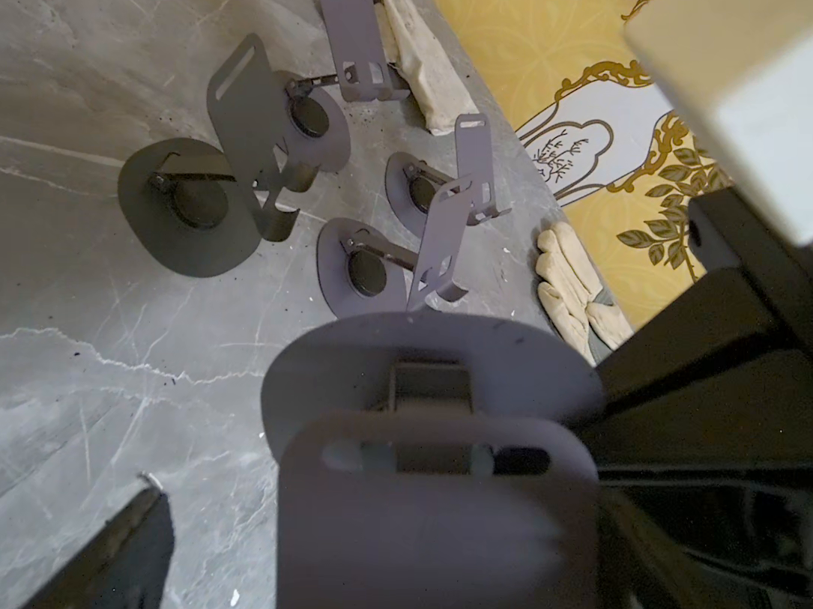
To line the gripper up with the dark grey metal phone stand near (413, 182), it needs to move 1.6 inches to the right.
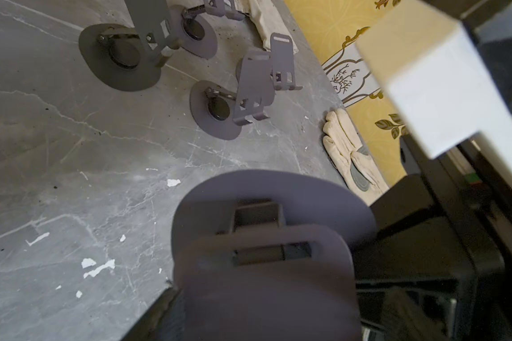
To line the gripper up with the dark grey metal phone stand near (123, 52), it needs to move 6.9 inches to the left.
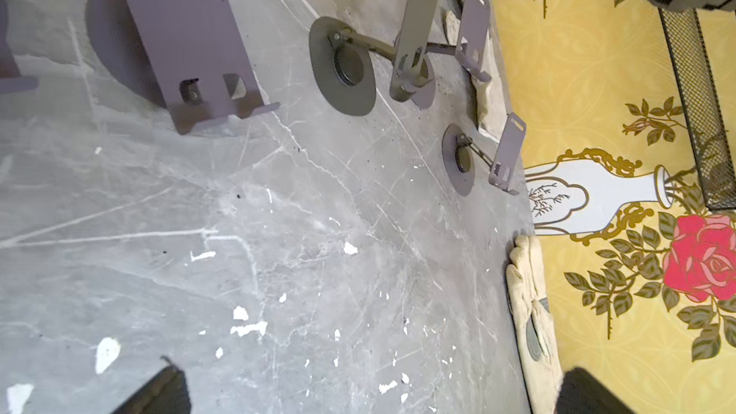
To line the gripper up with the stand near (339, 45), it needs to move 0.9 inches to the left.
